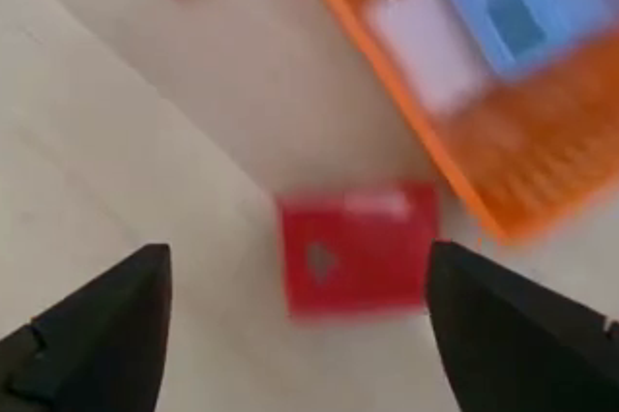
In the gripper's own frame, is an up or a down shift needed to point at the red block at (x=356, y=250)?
It's down in the gripper's frame.
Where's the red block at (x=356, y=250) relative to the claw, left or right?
For the red block at (x=356, y=250), it's right.
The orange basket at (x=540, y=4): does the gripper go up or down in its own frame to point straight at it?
It's up in the gripper's frame.
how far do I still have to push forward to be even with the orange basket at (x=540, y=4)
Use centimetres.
About 10.0 centimetres, forward only.
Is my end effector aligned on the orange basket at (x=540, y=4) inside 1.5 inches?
No
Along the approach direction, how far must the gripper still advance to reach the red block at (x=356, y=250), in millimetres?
92 millimetres or so.
